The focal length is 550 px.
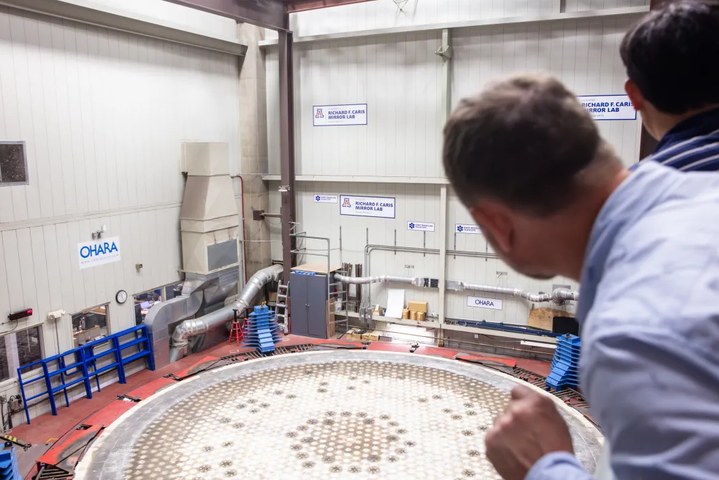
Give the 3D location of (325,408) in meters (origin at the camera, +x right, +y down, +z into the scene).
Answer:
(-0.48, 2.36, 7.67)

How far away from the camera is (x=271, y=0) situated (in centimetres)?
1132

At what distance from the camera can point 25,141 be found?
8299 mm

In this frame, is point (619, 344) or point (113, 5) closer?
point (619, 344)

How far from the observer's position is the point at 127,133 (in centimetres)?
1006

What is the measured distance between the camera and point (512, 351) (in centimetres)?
1109

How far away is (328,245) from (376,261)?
3.84ft

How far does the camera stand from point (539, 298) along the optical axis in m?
10.6

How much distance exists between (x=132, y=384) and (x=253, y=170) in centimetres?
547

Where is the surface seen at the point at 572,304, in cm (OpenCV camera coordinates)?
(408, 124, 1060)

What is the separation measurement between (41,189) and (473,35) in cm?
828

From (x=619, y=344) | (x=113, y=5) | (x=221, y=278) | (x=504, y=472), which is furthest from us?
(x=221, y=278)

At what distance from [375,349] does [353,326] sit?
235cm

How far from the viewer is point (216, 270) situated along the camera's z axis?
1130cm

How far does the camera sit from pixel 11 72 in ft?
26.5

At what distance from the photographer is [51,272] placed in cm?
879

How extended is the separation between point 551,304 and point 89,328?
860cm

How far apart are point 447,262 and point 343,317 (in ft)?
8.87

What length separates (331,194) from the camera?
41.6ft

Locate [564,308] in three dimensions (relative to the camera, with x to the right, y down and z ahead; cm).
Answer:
(398, 134, 1076)

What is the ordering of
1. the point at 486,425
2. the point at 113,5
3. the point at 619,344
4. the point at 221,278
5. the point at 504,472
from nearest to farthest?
1. the point at 619,344
2. the point at 504,472
3. the point at 486,425
4. the point at 113,5
5. the point at 221,278

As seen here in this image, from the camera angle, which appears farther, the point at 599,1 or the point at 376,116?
the point at 376,116

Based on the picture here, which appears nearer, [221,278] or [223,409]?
[223,409]
